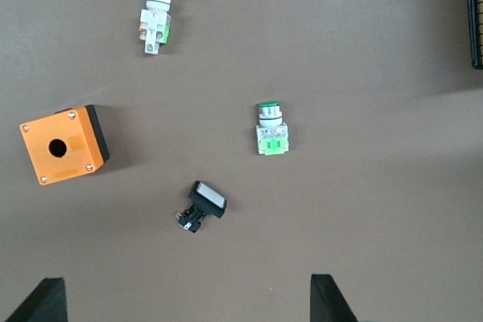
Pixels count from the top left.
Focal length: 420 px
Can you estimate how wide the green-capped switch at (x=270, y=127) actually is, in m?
The width across the green-capped switch at (x=270, y=127) works out to 0.037 m.
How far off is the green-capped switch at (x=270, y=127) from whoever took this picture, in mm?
The depth of the green-capped switch at (x=270, y=127) is 511 mm.
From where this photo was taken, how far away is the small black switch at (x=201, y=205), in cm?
The range from the camera to the small black switch at (x=201, y=205) is 51.8 cm.
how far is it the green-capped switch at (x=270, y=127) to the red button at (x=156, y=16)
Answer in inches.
Measured in 3D, the distance from the green-capped switch at (x=270, y=127) to the red button at (x=156, y=16) is 7.5 in.
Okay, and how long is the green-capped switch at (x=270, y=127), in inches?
Judging from the image, the green-capped switch at (x=270, y=127) is about 2.6 in long.
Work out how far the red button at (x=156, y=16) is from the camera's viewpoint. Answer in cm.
The red button at (x=156, y=16) is at a depth of 48.4 cm.
